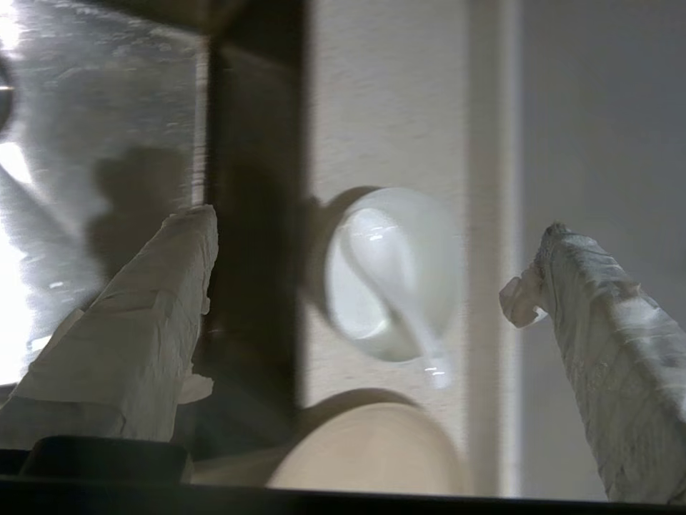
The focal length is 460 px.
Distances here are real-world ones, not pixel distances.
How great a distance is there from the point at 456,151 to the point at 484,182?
3.7 cm

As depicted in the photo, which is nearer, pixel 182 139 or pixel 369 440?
pixel 369 440

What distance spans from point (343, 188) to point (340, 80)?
0.083 m

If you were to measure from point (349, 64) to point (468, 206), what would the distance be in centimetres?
16.0

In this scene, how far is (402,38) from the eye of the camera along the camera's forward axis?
1.268ft

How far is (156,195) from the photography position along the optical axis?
475 mm

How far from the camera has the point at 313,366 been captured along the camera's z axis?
0.334 m

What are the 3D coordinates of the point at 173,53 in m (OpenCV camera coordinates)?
(-0.184, -0.221, 0.493)

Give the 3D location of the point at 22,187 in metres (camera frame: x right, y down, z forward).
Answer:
(-0.298, -0.066, 0.420)

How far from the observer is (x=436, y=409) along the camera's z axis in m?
0.383

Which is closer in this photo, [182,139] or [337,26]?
[337,26]

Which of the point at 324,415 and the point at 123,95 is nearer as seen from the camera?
the point at 324,415

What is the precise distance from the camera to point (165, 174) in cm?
48.1

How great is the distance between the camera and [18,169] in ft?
1.379

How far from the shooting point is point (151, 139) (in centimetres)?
47.8

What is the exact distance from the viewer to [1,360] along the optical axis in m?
0.397

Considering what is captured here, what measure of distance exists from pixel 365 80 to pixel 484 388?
0.918 feet

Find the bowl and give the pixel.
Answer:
(419, 244)

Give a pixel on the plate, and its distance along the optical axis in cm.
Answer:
(368, 450), 34.7 cm
